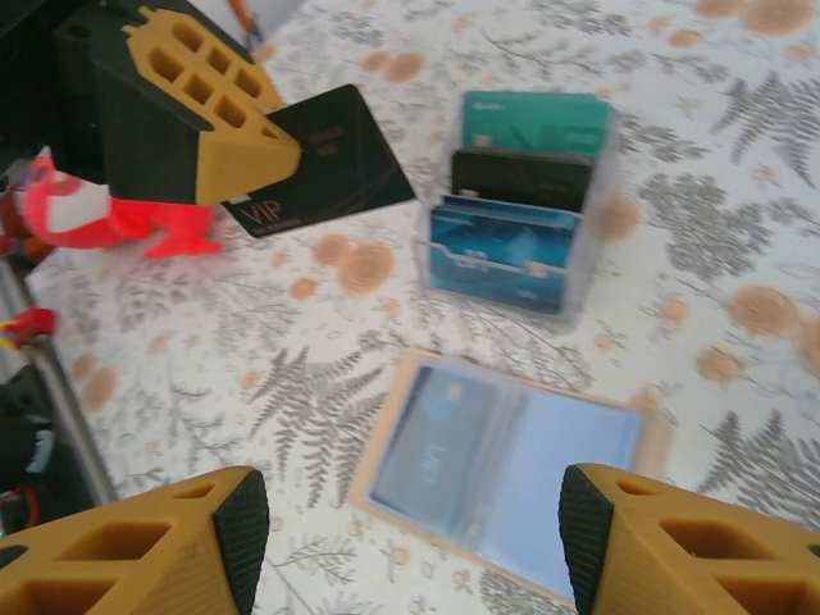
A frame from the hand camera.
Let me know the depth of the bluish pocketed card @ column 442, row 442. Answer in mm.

I'd say 294 millimeters.

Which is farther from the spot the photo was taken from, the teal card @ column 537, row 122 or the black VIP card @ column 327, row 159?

I think the teal card.

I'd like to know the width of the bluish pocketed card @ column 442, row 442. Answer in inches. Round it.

Around 2 inches, I'd say.

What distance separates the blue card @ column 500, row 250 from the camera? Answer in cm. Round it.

It's roughly 31 centimeters from the lens.

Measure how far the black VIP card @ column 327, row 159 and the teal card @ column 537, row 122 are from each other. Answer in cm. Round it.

17 centimeters or so.

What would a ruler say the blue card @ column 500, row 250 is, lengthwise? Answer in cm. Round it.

I'd put the blue card @ column 500, row 250 at 9 centimeters.

